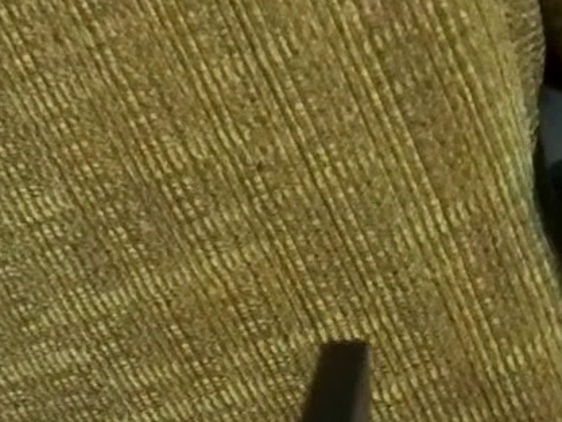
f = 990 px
Operator: Tell me how far it is between the point at (318, 398) and the point at (27, 233). I need it in inches. Return JSON.
Robot: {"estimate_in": 8.2}
Operator: Estimate the camera's range to the point at (325, 82). I need it in inches. Return JSON.
Robot: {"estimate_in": 11.1}
Operator: Find the distance between the point at (27, 233) and the camera. I need it in inches. Return JSON.
Robot: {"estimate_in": 12.9}
